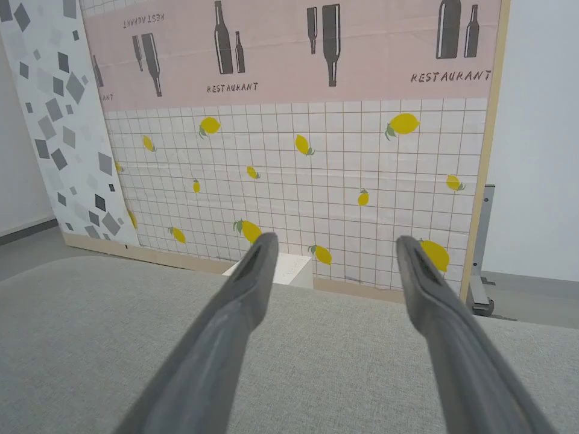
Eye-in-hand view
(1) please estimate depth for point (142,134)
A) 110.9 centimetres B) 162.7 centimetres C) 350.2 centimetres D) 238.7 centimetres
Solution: A
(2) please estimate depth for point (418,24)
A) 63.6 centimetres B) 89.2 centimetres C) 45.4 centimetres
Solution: A
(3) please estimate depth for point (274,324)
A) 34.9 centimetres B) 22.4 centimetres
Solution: A
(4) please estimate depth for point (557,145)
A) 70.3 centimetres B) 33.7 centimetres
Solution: A
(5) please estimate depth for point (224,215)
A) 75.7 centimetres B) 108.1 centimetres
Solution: B
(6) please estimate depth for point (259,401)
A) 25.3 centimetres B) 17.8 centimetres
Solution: A
